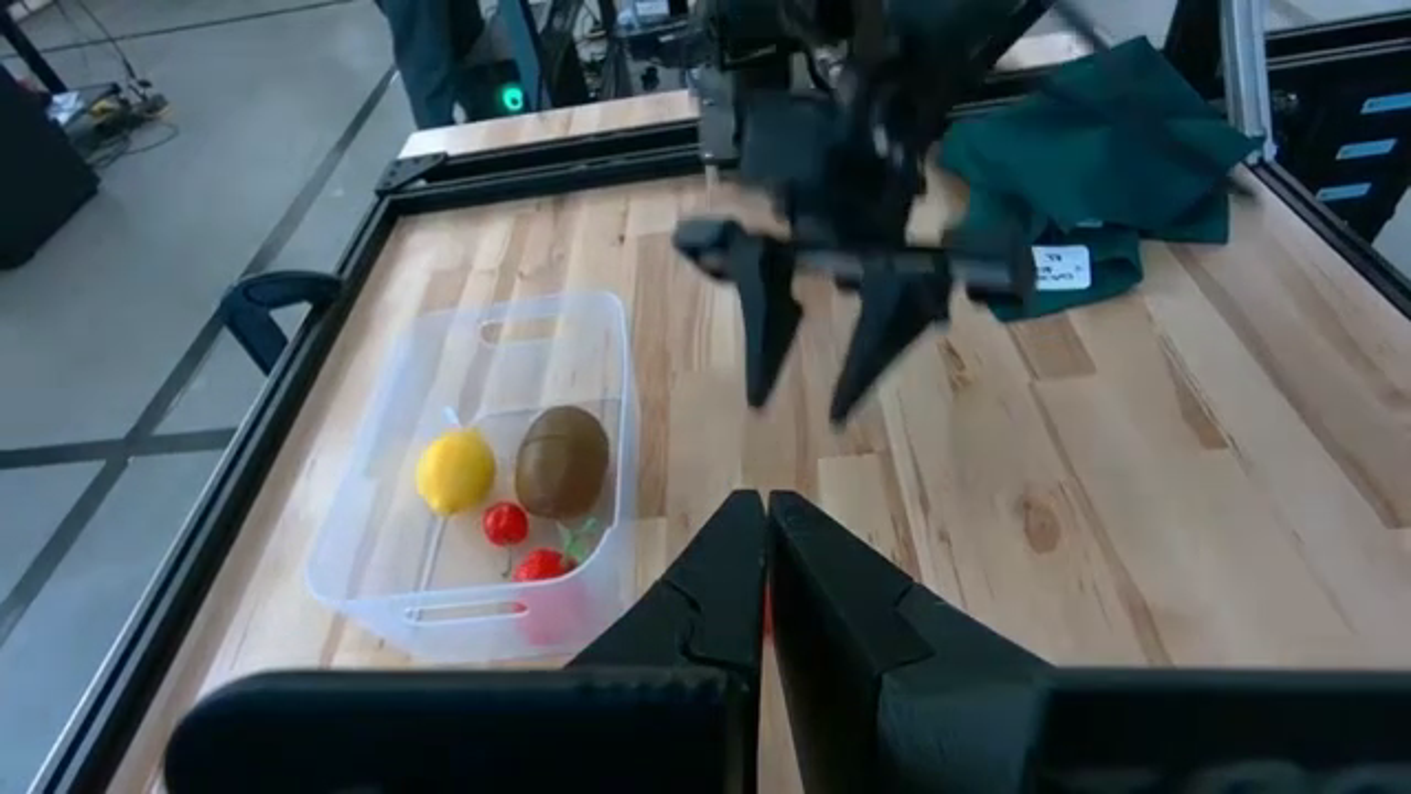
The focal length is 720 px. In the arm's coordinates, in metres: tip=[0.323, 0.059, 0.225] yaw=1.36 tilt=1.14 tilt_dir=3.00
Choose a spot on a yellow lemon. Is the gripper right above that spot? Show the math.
Yellow lemon: pixel (457, 459)
Going straight down, the gripper lands: below the image
Error right in the image ≈ -0.197 m
Error up in the image ≈ 0.215 m
Image right, in the arm's axes = (cos(yaw), sin(yaw)) = (cos(1.36), sin(1.36)) = (0.209, 0.978)
Image up, in the arm's axes = (-sin(yaw), cos(yaw)) = (-0.978, 0.209)
Move = error right * image right + error up * image up = -0.197 * (0.209, 0.978) + 0.215 * (-0.978, 0.209) = (-0.251, -0.148) m
New position = tip + move = (0.323, 0.059) + (-0.251, -0.148) = (0.072, -0.089) m
Length of the move = sqrt((-0.251)^2 + (-0.148)^2) = 0.291 m
Lined up (within 0.02 m)? 0.291 >= 0.02, so no
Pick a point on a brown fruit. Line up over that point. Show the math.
Brown fruit: pixel (561, 462)
Going straight down, the gripper lands: below the image
Error right in the image ≈ -0.127 m
Error up in the image ≈ 0.197 m
Image right, in the arm's axes = (cos(yaw), sin(yaw)) = (cos(1.36), sin(1.36)) = (0.209, 0.978)
Image up, in the arm's axes = (-sin(yaw), cos(yaw)) = (-0.978, 0.209)
Move = error right * image right + error up * image up = -0.127 * (0.209, 0.978) + 0.197 * (-0.978, 0.209) = (-0.219, -0.083) m
New position = tip + move = (0.323, 0.059) + (-0.219, -0.083) = (0.104, -0.024) m
Length of the move = sqrt((-0.219)^2 + (-0.083)^2) = 0.234 m
Lined up already (within 0.02 m)? 0.234 >= 0.02, so no
